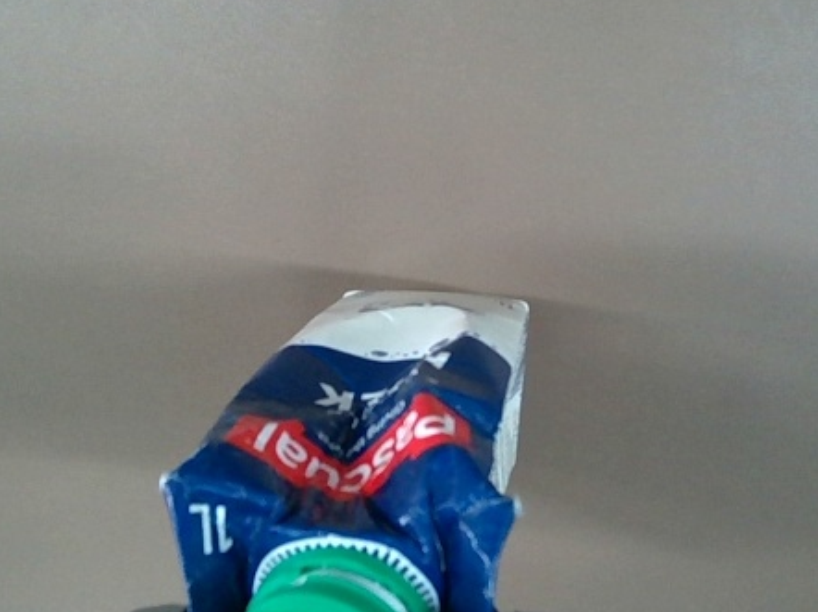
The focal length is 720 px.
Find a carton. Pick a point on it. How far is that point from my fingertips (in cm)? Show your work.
Where the fingertips would meet: at (353, 579), depth ≈ 16.4 cm
Carton: at (361, 446), depth ≈ 13.9 cm
Ahead = object depth - fingertip depth = 13.9 - 16.4 = -2.5 cm
Right of the fingertips ≈ 0.3 cm
Down from the fingertips ≈ -3.5 cm
Distance = √(ahead² + right² + down²) = √((-2.5)² + 0.3² + (-3.5)²) = 4.3 cm
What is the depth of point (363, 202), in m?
0.310
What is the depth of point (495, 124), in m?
0.297
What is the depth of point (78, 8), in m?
0.295
